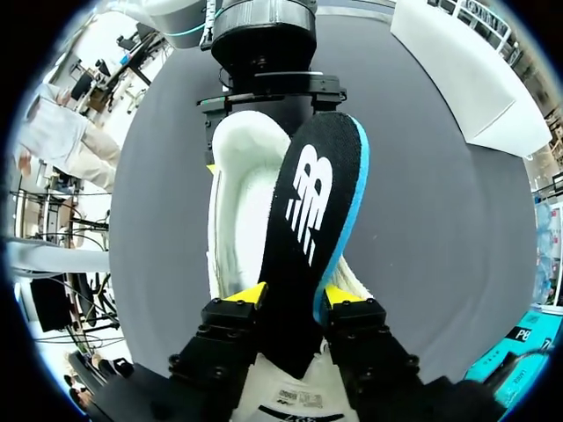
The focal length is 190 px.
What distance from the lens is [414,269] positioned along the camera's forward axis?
17.1cm

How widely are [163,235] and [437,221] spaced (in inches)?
14.17

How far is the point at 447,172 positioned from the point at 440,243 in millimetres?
98

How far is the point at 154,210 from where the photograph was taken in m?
0.220

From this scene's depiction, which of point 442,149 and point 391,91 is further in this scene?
point 391,91

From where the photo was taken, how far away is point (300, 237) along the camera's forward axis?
3.85 inches

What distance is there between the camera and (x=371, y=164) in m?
0.195

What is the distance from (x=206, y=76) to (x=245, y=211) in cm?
32.9

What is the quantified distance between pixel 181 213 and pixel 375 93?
32.2 centimetres

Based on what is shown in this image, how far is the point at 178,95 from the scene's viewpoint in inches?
10.28

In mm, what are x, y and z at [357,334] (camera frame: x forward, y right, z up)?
(65, 27, -51)

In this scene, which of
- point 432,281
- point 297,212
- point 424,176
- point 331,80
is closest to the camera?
point 297,212

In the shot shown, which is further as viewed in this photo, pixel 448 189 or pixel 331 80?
pixel 448 189

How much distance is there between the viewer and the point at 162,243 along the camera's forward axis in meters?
0.209

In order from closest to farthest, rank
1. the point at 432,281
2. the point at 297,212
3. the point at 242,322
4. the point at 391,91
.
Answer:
the point at 242,322, the point at 297,212, the point at 432,281, the point at 391,91

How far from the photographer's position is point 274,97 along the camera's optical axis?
0.468 ft

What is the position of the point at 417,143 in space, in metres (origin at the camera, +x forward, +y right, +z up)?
(0.193, 0.163, 0.097)

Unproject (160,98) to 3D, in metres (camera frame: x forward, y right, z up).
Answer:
(0.272, -0.308, 0.271)

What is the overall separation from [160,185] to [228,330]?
25.4cm

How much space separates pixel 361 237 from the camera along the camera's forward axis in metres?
0.184

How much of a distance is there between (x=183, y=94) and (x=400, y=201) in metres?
0.416

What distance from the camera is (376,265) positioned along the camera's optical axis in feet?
0.583

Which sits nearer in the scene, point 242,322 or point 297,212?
point 242,322
